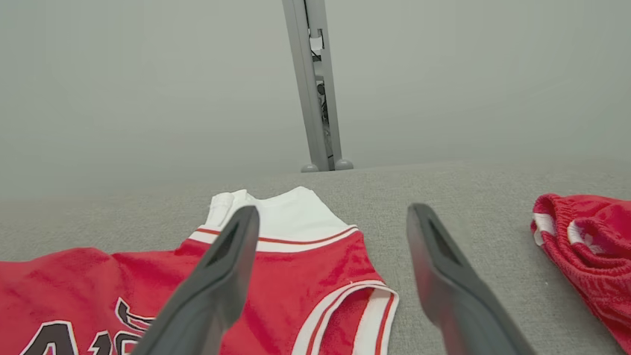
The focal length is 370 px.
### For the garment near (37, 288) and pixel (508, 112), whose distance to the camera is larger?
pixel (508, 112)

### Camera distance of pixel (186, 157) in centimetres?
80.1

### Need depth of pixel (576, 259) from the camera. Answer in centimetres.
23.7

